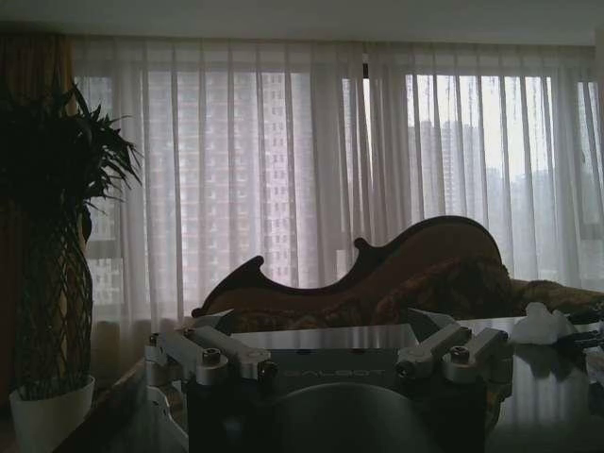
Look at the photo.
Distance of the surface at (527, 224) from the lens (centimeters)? Approximately 271.1 cm
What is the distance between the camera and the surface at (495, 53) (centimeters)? Approximately 273.6 cm
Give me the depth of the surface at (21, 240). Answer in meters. Approximately 2.175 m
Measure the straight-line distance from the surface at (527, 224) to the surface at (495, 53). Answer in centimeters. Approximately 129.1 cm
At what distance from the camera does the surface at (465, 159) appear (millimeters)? Approximately 2701 mm
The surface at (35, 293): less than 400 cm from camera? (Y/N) Y
